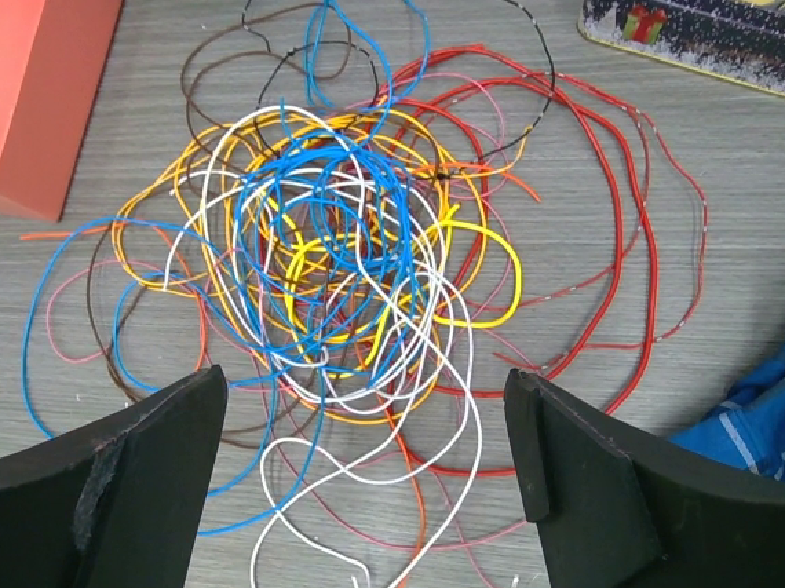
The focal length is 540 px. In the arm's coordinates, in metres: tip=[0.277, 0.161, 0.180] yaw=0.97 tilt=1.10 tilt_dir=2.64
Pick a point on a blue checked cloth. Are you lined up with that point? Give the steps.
Blue checked cloth: at (756, 431)
Spot straight below the gripper: (422, 413)
Offset right in the picture ≈ 0.159 m
Offset up in the picture ≈ -0.010 m
Picture right, in the arm's axes = (cos(yaw), sin(yaw)) = (cos(0.97), sin(0.97)) = (0.565, 0.825)
Picture up, in the arm's axes = (-sin(yaw), cos(yaw)) = (-0.825, 0.565)
Move = offset right × picture right + offset up × picture up = 0.159 × (0.565, 0.825) + (-0.010) × (-0.825, 0.565) = (0.098, 0.126) m
Goal = tip + move = (0.277, 0.161) + (0.098, 0.126) = (0.375, 0.287) m
Length of the move = √(0.098² + 0.126²) = 0.160 m
Lined up (within 0.02 m)? 0.160 ≥ 0.02, so no
